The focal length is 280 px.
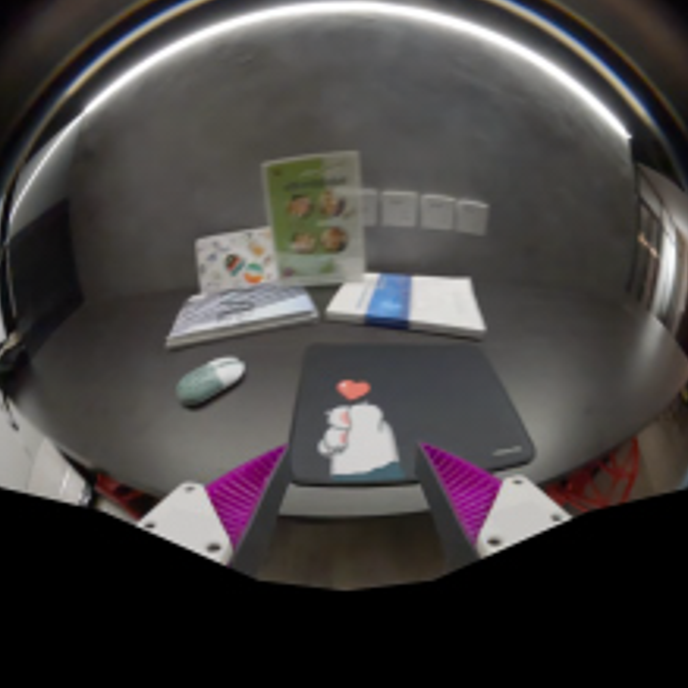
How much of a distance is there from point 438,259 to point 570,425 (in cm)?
53.6

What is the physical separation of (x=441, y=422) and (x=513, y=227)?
63.9cm

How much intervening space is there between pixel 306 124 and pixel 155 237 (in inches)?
20.73

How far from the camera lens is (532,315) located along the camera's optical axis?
0.55m

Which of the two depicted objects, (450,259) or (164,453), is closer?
(164,453)

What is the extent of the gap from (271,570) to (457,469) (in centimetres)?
110.0

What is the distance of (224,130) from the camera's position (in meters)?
0.48

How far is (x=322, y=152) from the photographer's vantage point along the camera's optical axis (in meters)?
0.54

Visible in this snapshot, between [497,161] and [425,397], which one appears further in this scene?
[497,161]

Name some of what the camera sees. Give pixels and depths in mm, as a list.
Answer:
- dark table [120, 369]: 382 mm
- papers [240, 312]: 527 mm

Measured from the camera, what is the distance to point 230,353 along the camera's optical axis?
1.413 ft

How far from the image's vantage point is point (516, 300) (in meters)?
0.63

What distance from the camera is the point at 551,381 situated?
1.156ft

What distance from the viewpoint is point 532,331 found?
1.606ft

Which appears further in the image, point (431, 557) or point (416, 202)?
point (431, 557)

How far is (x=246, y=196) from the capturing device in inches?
23.22

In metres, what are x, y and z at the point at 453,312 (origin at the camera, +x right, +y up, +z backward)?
(0.211, 0.060, -0.497)

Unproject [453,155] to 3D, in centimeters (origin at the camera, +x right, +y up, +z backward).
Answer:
(27.5, 47.3, -52.6)
